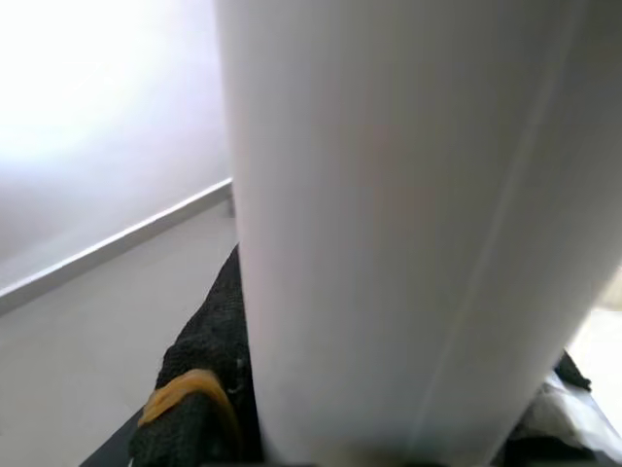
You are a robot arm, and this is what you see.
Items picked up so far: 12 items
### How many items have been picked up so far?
So far, 12 items have been picked up.

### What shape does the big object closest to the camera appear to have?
Roughly cylindrical, with smooth sides

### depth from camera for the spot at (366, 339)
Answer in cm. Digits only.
5.7

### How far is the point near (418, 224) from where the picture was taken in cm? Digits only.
4.8

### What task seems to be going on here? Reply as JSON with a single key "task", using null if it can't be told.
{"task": null}

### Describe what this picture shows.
A large, blurry, pale grey object fills much of the view, with dark fabric and a tan or orange strip behind it, a light floor and a white wall.

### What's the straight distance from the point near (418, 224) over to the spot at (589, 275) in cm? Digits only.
2.4

